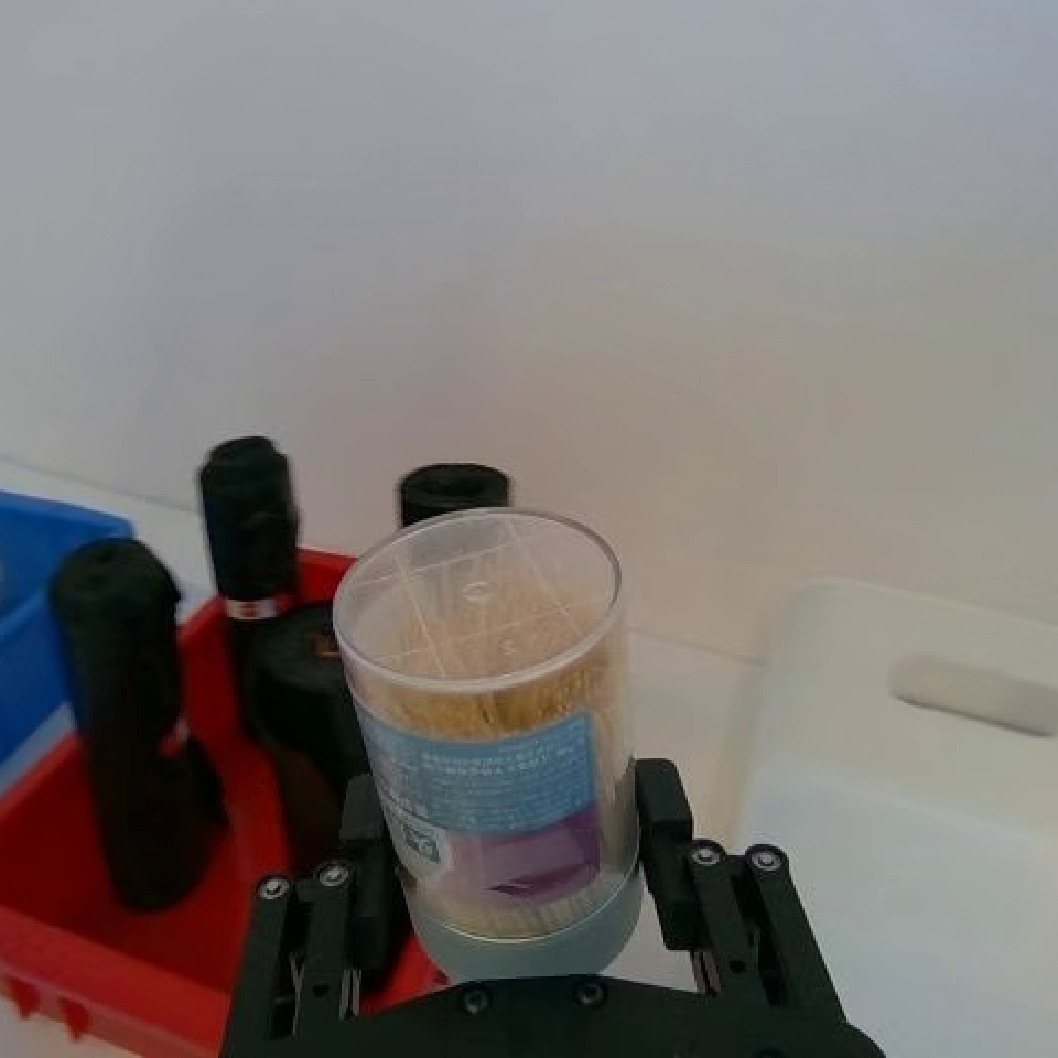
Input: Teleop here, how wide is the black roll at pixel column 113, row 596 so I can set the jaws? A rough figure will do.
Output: 34 millimetres.
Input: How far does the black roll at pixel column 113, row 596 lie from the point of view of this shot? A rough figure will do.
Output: 281 millimetres.
